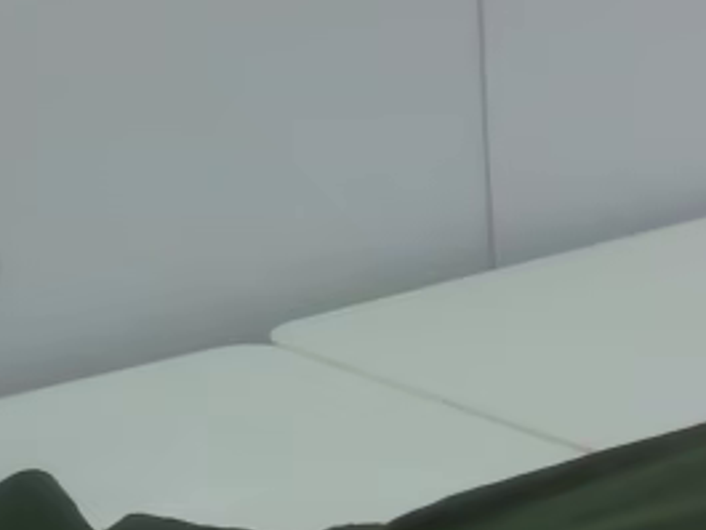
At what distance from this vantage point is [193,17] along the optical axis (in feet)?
2.869

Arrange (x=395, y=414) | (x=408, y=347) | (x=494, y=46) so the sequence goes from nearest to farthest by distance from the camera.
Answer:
(x=395, y=414)
(x=408, y=347)
(x=494, y=46)

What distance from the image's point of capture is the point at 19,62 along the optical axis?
2.725 feet

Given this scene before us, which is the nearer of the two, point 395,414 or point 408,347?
point 395,414

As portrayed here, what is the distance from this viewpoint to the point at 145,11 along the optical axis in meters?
0.861

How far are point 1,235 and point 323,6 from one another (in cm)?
22.3

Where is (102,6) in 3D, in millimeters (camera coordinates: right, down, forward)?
(-131, -135, 848)

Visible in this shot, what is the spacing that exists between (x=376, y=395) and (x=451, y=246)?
23.8 cm

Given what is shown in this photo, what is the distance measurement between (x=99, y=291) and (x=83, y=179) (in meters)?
0.062

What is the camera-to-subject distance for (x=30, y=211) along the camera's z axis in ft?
2.781

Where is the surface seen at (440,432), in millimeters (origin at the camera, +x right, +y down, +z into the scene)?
(38, 73, 704)

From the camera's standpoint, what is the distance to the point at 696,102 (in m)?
1.063

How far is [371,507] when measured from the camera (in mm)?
622

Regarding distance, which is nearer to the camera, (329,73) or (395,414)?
(395,414)

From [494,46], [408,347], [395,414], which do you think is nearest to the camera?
[395,414]

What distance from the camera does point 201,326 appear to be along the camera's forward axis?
91.1cm

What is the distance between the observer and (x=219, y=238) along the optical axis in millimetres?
907

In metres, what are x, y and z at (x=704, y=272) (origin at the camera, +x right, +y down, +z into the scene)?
(0.199, 0.005, 0.942)

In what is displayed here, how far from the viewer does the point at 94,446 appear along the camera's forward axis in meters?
0.725

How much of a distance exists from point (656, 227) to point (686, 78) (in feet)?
0.313

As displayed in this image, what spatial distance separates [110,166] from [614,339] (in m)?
0.280

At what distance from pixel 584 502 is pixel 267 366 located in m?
0.270

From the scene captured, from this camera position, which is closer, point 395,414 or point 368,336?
point 395,414
